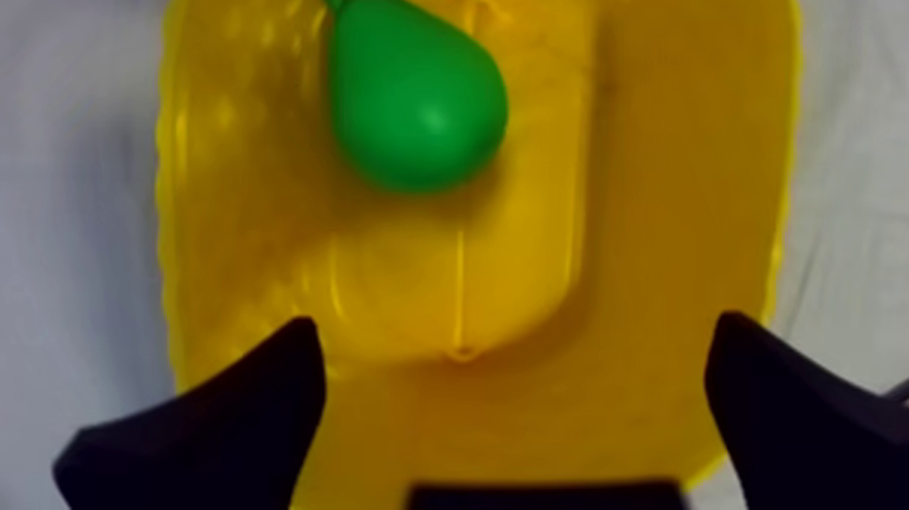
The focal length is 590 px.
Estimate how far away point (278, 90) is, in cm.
19.2
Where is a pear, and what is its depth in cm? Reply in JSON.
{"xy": [414, 90], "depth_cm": 18.7}
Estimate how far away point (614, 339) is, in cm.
25.1
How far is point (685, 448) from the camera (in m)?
0.189
